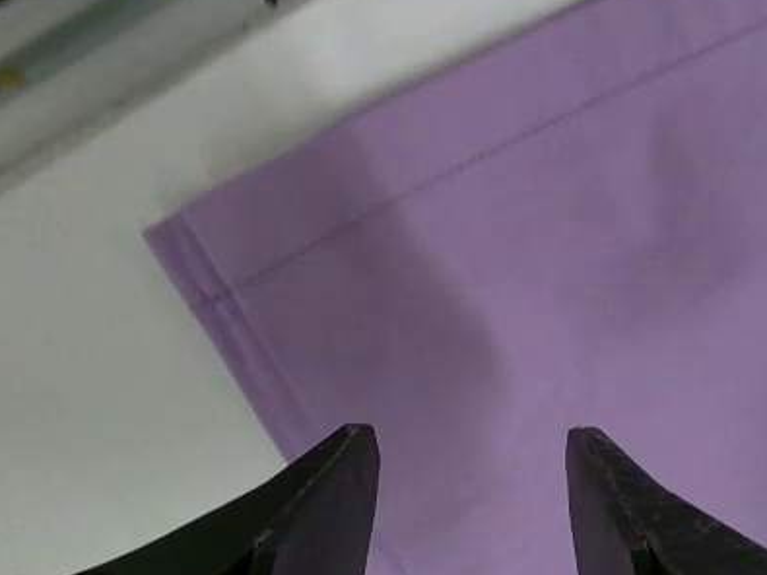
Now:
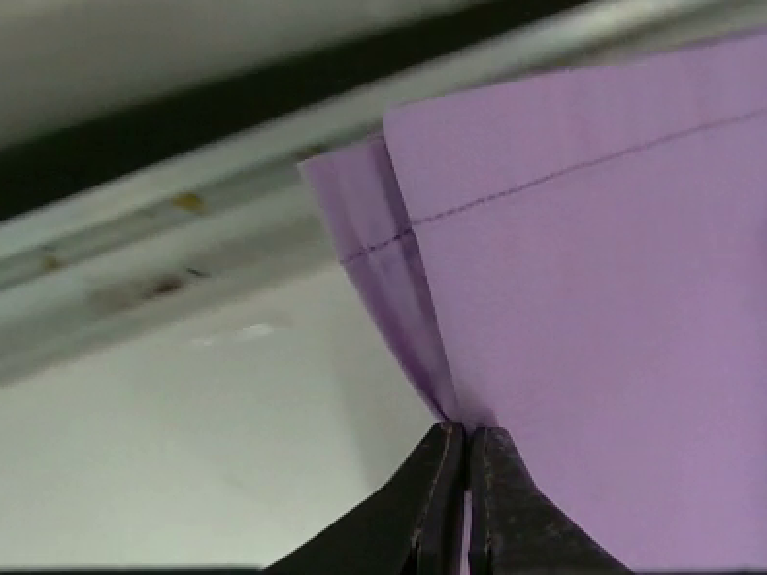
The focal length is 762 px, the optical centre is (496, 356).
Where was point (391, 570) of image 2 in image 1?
on the gripper
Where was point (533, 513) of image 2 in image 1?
on the gripper
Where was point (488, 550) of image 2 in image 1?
on the gripper
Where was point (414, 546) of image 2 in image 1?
on the gripper
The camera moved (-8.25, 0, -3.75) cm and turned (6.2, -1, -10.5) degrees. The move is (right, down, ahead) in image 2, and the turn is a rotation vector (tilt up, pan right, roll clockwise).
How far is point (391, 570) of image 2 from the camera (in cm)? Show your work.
Same point in image 1: it moves with the camera, so can't triangulate
Depth by eye ≈ 7.8 cm
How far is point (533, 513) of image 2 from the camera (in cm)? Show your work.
Same point in image 1: it moves with the camera, so can't triangulate
Depth by eye ≈ 9.7 cm
